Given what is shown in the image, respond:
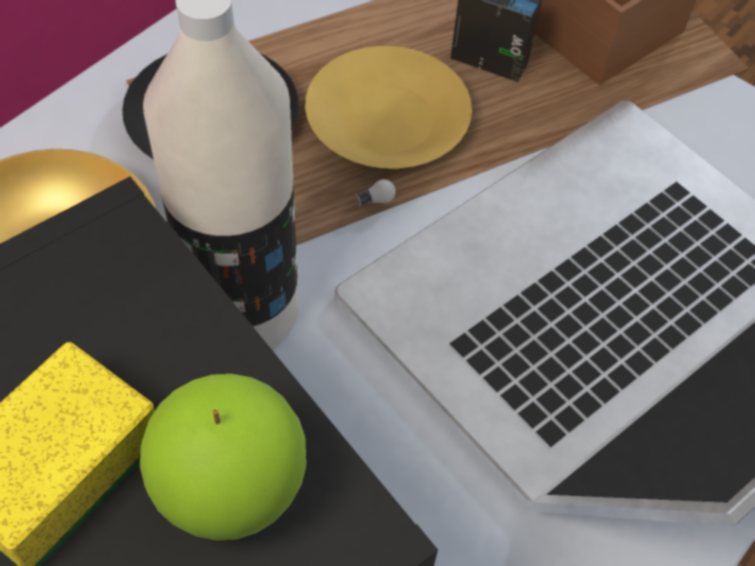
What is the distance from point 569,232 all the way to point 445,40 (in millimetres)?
255

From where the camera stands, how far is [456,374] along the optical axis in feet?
2.571

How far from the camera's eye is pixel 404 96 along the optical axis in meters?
0.953

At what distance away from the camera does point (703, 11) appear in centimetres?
232.7

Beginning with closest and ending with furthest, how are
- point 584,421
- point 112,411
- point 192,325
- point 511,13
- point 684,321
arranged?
point 112,411
point 192,325
point 584,421
point 684,321
point 511,13

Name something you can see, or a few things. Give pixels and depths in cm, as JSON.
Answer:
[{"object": "bulb", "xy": [377, 193], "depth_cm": 87.3}]

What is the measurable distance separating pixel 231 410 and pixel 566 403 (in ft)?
1.205

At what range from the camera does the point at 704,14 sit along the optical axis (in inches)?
91.43

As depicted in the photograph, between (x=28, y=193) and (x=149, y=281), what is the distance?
12.47 inches

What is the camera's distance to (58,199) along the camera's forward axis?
0.864 m

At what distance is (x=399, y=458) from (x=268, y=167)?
0.248m

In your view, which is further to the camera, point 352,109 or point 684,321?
point 352,109

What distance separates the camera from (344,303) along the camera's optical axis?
0.816m

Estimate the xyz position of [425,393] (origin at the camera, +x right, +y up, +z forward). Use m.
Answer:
(0.036, -0.083, 0.779)

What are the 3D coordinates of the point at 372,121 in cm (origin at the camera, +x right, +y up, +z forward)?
(-0.5, 14.6, 93.4)

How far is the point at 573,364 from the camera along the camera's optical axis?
79.1 cm

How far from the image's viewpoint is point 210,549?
0.509 metres

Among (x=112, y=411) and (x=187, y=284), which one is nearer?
(x=112, y=411)
